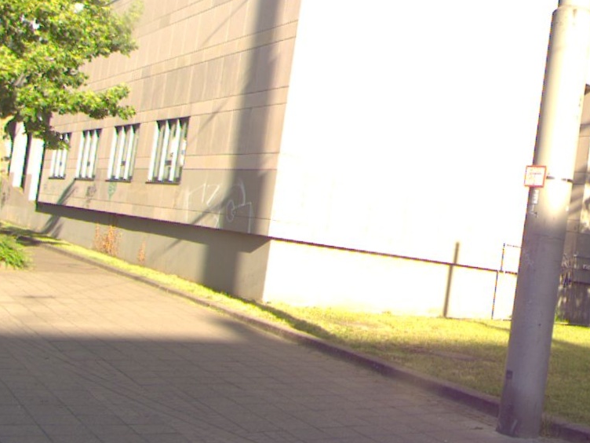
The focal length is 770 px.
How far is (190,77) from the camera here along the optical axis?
21.2m

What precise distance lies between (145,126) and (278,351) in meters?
14.1

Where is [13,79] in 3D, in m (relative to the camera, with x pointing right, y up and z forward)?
(-5.47, 2.72, 17.44)

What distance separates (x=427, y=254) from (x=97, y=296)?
7.04 metres

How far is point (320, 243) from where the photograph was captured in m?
16.5

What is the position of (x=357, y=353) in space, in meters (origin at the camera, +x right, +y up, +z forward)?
(0.88, -1.79, 10.98)

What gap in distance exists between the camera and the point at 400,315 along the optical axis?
17.7 metres

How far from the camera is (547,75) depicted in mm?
7086

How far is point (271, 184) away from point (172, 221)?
5391 millimetres

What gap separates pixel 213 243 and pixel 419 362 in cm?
908

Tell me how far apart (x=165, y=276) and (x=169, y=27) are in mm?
6902

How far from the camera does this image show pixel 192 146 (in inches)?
800

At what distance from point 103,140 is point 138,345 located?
1813cm

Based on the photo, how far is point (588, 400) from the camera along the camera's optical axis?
28.5 ft

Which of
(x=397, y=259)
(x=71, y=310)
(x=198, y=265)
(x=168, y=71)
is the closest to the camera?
(x=71, y=310)

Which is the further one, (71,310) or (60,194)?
(60,194)

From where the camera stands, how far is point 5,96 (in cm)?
1866

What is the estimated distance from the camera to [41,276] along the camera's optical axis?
1793 cm

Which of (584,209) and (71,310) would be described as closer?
(71,310)

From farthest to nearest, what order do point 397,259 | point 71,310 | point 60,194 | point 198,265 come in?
point 60,194 → point 198,265 → point 397,259 → point 71,310

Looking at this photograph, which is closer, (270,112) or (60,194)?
(270,112)

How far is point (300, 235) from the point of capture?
16.3m

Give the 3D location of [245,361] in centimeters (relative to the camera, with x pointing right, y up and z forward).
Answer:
(-57, -164, 977)
